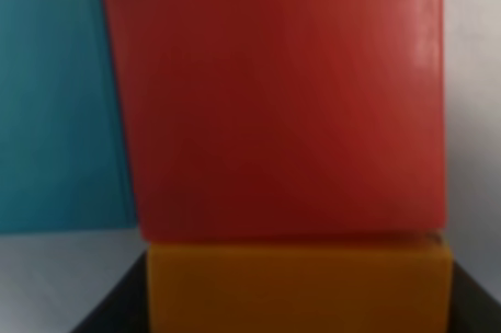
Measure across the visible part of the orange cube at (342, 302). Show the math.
True size ≈ 4.1 cm
Opposite edges: (148, 302), (450, 302)
Size in the image = 450 − 148 = 302 px
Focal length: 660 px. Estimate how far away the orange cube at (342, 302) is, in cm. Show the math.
Distance = focal length × true size ÷ size in the image = 660 × 4.1 ÷ 302 = 9.0 cm
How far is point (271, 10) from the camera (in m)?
0.084
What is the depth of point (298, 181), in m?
0.089
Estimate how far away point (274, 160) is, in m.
0.089
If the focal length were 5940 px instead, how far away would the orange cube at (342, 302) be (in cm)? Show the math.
Distance = focal length × true size ÷ size in the image = 5940 × 4.1 ÷ 302 = 80.6 cm
